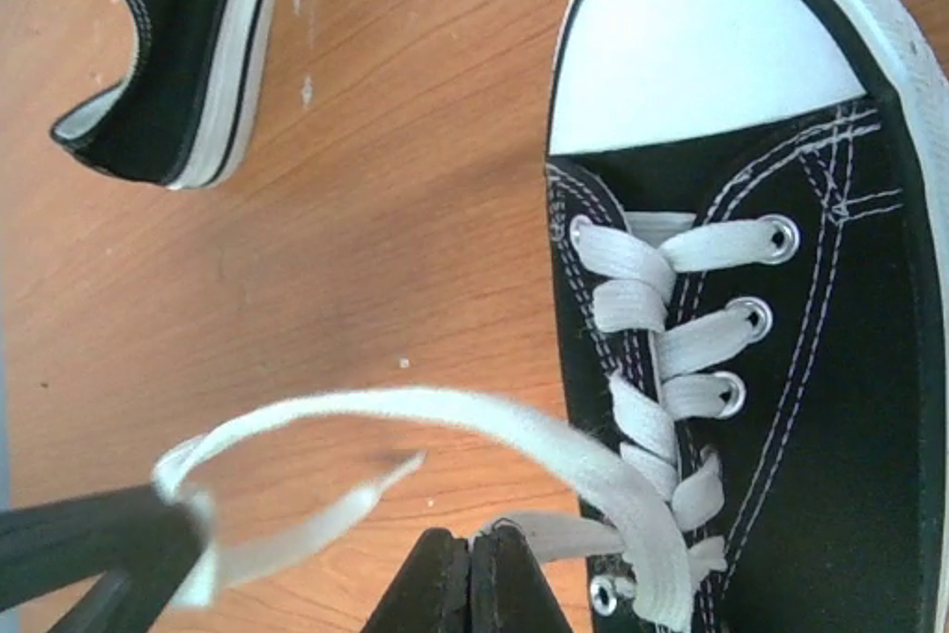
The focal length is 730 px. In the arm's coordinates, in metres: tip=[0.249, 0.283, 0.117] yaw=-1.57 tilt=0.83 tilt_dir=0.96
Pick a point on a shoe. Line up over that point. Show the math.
Shoe: at (775, 249)
Spot straight below the gripper: (673, 494)
Gap right in the picture ≈ 0.011 m
Gap up in the picture ≈ 0.046 m
Picture right, in the arm's axes = (cos(yaw), sin(yaw)) = (cos(-1.57), sin(-1.57)) = (0.001, -1.000)
Picture up, in the arm's axes = (-sin(yaw), cos(yaw)) = (1.000, 0.001)
Move = gap right × picture right + gap up × picture up = 0.011 × (0.001, -1.000) + 0.046 × (1.000, 0.001) = (0.046, -0.011) m
New position = tip + move = (0.249, 0.283) + (0.046, -0.011) = (0.295, 0.272) m
Distance to move = √(0.046² + (-0.011)²) = 0.047 m
Lined up before the move (within 0.02 m)? 0.047 ≥ 0.02, so no
